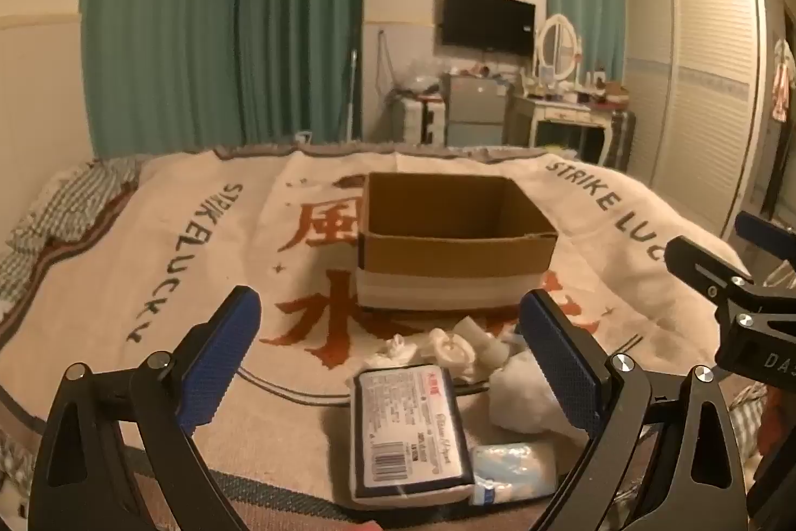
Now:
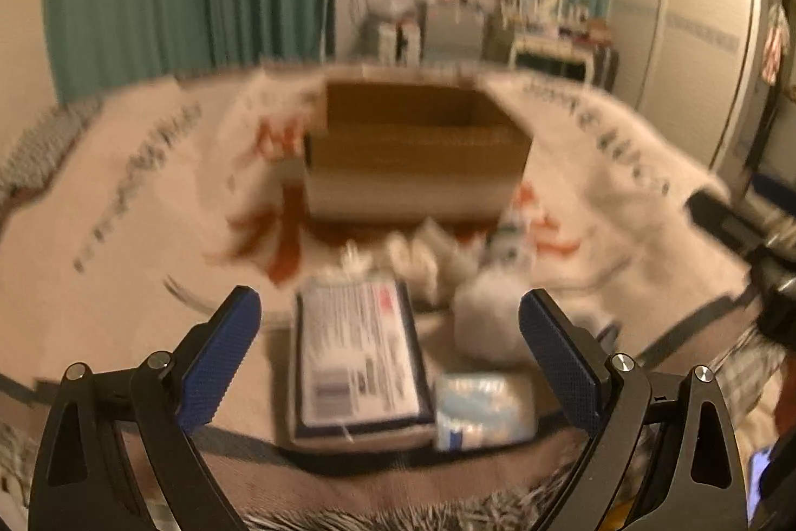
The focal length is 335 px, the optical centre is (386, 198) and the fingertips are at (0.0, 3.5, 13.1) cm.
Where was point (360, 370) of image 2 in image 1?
[413, 442]
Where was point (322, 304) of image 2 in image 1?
[379, 389]
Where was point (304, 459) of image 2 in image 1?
[360, 514]
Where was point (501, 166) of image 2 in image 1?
[529, 258]
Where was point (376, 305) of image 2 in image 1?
[425, 388]
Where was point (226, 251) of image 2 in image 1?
[279, 336]
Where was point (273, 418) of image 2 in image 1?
[332, 480]
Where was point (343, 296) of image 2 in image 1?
[396, 382]
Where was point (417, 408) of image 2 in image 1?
[460, 472]
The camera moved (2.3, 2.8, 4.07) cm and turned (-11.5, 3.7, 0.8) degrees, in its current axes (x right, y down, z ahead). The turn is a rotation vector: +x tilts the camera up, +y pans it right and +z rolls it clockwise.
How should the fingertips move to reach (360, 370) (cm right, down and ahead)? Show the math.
In image 1: (413, 442)
Lens distortion: too large to triangulate
Depth by eye ≈ 16.7 cm
Right of the camera ≈ -1.4 cm
Down from the camera ≈ 9.5 cm
From the fingertips = (right, down, depth) − fingertips = (-1.4, 9.5, 16.7) − (0.0, 3.5, 13.1) = (-1.4, 6.0, 3.6) cm
Between the fingers? no
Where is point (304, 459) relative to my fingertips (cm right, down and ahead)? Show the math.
In image 1: (360, 514)
Lens distortion: too large to triangulate
Depth by eye ≈ 15.9 cm
Right of the camera ≈ -5.1 cm
Down from the camera ≈ 16.4 cm
From the fingertips = (right, down, depth) − fingertips = (-5.1, 16.4, 15.9) − (0.0, 3.5, 13.1) = (-5.1, 12.9, 2.8) cm
Between the fingers? no
